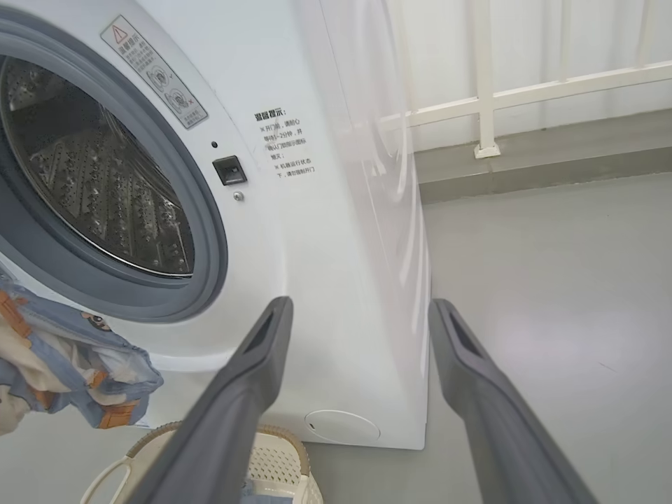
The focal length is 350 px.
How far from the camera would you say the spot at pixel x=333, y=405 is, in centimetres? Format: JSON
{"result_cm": 43.6}
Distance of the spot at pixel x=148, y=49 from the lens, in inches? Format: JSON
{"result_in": 9.1}
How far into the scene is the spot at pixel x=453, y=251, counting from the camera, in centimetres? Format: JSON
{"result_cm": 82.5}
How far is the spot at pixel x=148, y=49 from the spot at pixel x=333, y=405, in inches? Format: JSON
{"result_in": 16.3}
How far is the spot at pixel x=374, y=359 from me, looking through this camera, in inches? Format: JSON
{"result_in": 14.0}
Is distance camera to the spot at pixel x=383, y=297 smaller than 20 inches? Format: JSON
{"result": true}
